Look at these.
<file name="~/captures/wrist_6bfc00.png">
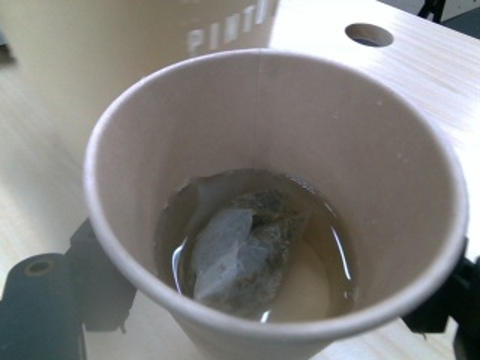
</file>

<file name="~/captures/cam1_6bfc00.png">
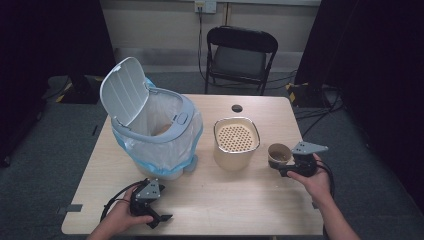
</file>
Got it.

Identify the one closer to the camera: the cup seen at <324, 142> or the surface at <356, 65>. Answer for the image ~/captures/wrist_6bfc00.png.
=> cup seen at <324, 142>
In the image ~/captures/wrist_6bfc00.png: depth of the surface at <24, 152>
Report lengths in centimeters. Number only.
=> 20.7
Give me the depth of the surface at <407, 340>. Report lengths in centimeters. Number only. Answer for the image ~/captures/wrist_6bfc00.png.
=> 15.5
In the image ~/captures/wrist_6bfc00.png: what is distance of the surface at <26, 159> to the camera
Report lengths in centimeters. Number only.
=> 20.4
